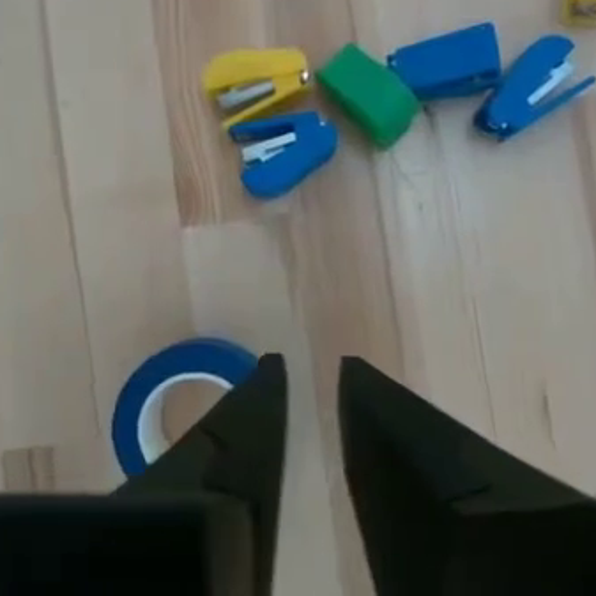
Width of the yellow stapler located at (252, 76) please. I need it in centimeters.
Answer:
2cm
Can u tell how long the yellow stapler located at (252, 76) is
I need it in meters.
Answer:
0.04m
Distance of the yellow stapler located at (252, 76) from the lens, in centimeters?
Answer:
21cm
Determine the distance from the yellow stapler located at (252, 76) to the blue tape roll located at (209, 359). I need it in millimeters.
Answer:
103mm
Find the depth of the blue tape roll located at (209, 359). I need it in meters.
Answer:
0.20m
